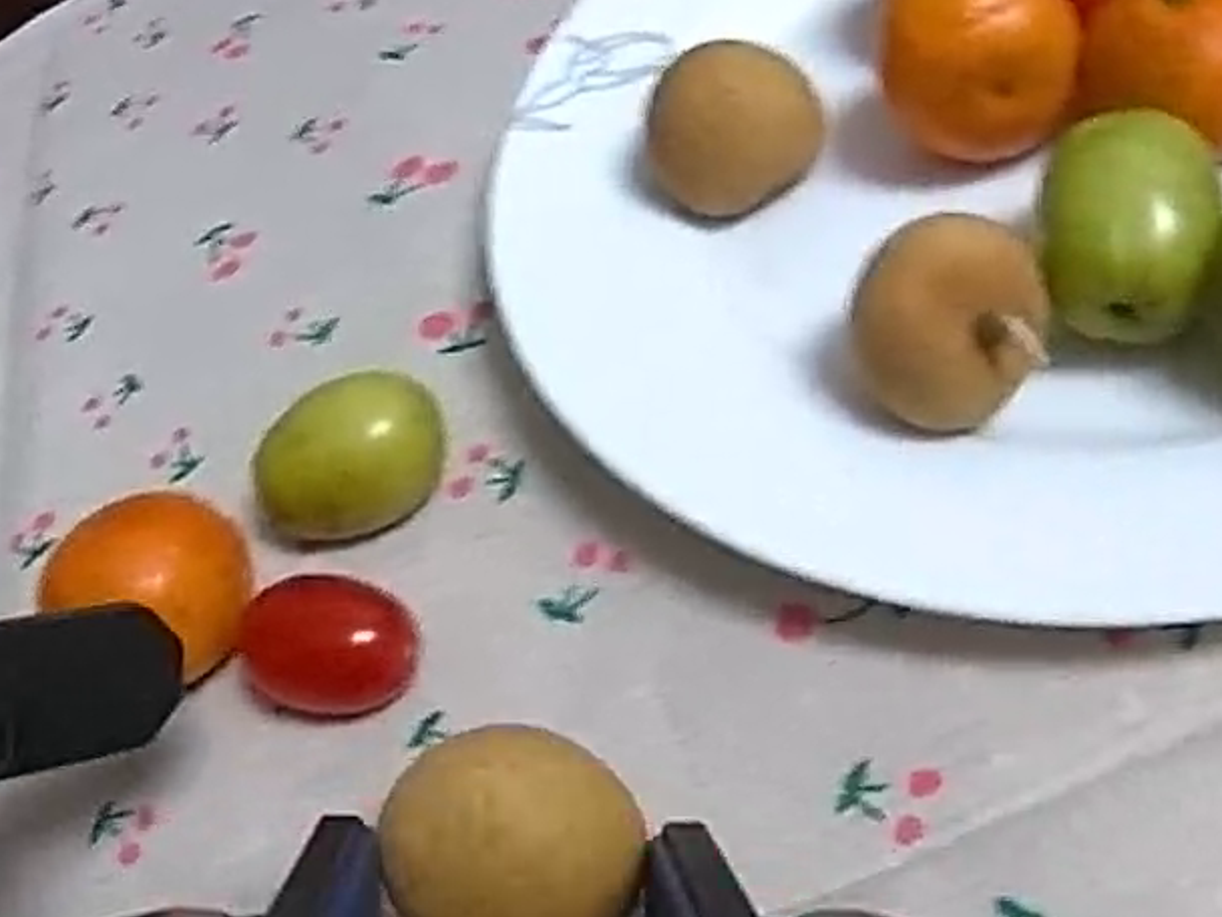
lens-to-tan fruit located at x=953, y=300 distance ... 0.18 meters.
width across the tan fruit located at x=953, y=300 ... 0.03 meters.
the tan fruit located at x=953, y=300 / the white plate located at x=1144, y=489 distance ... 0.03 meters.
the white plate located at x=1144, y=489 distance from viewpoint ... 0.18 meters.
